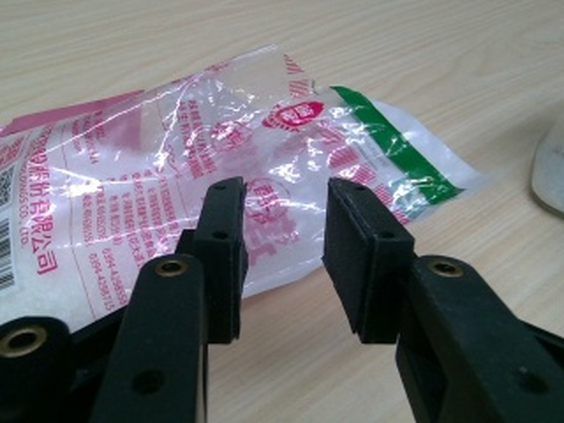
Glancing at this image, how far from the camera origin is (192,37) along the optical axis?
0.308 meters

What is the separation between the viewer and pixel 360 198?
0.327 feet

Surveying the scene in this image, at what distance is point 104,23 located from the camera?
0.309 meters

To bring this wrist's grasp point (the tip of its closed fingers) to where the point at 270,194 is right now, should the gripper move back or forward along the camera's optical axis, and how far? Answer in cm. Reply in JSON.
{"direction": "forward", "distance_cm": 3.7}

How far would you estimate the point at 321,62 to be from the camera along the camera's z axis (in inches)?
11.90

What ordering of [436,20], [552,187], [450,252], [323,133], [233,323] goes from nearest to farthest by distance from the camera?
[233,323], [323,133], [450,252], [552,187], [436,20]

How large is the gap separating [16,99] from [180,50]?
121 millimetres

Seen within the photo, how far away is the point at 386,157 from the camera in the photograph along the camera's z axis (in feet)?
0.532

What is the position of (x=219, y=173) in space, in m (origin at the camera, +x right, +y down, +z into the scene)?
(-0.026, -0.016, 0.157)

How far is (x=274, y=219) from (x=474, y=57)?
0.282m

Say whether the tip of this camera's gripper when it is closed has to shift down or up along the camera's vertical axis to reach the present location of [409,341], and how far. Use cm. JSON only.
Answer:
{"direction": "down", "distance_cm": 2.4}

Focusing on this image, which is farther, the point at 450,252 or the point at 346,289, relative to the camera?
the point at 450,252

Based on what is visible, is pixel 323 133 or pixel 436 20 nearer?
pixel 323 133

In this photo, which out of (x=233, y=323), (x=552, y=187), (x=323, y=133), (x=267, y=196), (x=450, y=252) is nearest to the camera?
(x=233, y=323)

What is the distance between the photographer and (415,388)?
0.073m

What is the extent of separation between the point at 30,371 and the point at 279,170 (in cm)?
11.9

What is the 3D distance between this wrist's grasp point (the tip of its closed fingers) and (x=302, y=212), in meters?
0.035

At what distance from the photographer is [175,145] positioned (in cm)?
16.6

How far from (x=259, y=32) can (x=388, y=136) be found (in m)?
0.204

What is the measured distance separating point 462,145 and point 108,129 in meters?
0.216

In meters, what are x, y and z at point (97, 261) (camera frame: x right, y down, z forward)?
(-0.068, 0.018, 0.137)

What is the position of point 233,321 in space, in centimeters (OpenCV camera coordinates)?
(-1.1, 2.4, 8.4)

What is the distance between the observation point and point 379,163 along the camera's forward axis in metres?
0.161

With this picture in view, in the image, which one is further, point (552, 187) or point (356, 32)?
point (356, 32)

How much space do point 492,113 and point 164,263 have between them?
28.3 centimetres

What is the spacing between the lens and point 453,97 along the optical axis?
0.951 feet

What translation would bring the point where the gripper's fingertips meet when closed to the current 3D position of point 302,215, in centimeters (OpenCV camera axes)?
(0.4, 0.0, 3.4)
